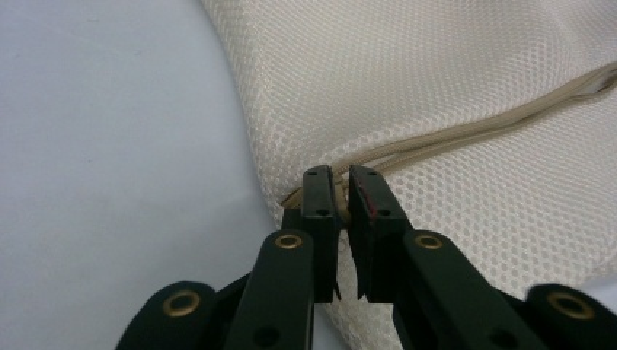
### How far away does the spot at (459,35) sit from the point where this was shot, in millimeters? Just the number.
198

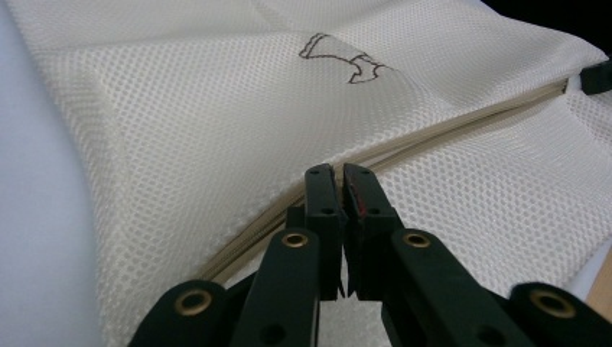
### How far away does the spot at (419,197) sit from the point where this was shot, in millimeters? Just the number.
166

